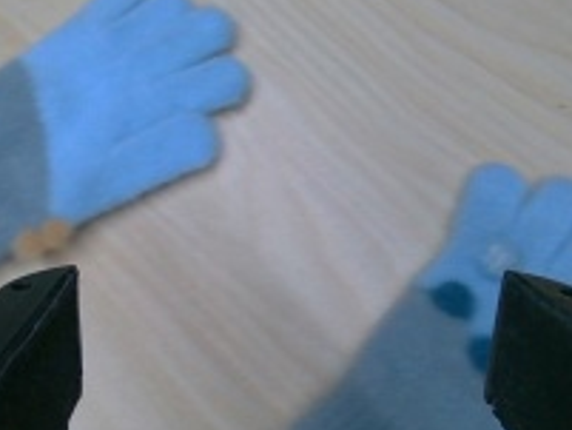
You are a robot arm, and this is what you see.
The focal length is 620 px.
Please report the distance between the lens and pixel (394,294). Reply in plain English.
The z-distance from the camera to pixel (394,294) is 20.4 cm.
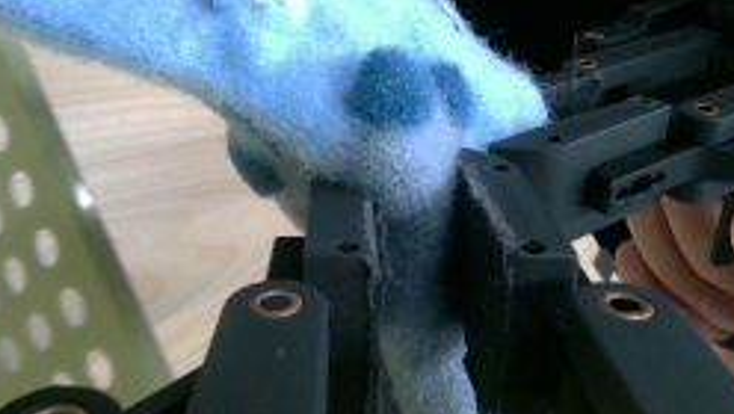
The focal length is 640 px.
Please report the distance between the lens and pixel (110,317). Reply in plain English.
The z-distance from the camera to pixel (110,317) is 13.9 cm.
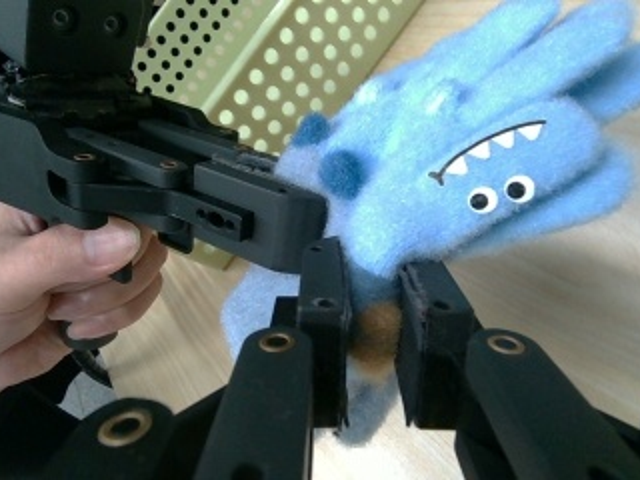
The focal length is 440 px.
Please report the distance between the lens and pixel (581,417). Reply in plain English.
The z-distance from the camera to pixel (581,417) is 5.0 cm.
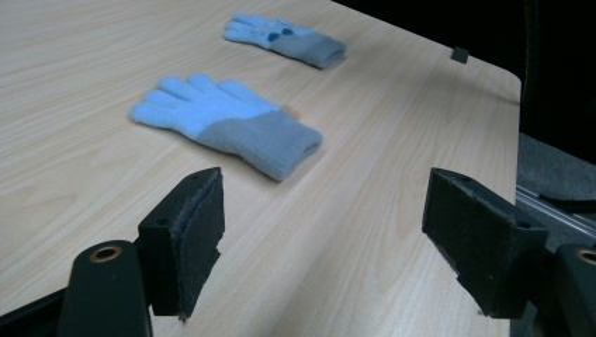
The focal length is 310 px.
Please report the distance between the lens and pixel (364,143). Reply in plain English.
The z-distance from the camera to pixel (364,143) is 24.8 cm.
